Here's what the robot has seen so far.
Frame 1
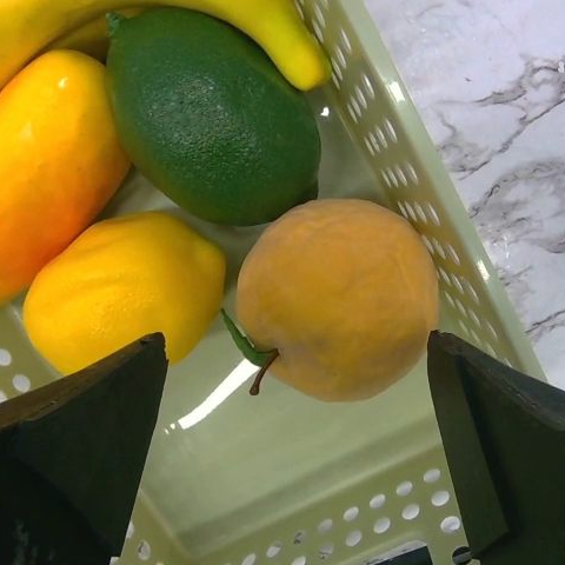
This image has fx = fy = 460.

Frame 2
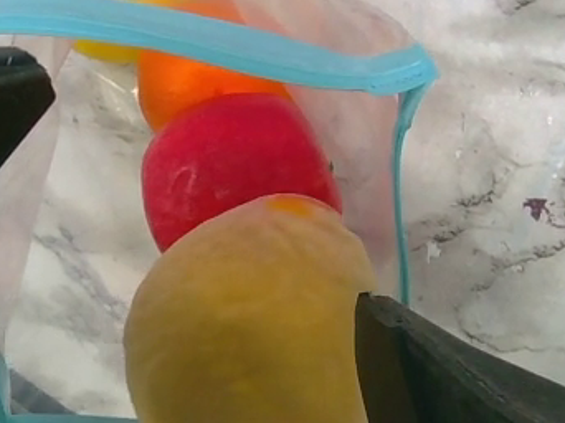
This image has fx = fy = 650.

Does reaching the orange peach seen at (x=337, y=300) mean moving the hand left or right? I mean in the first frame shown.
Right
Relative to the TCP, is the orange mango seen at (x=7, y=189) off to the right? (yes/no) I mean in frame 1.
No
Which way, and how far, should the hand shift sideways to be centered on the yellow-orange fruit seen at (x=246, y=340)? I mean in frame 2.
Right: 1.7 centimetres
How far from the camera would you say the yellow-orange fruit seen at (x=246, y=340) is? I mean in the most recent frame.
Around 15.5 centimetres
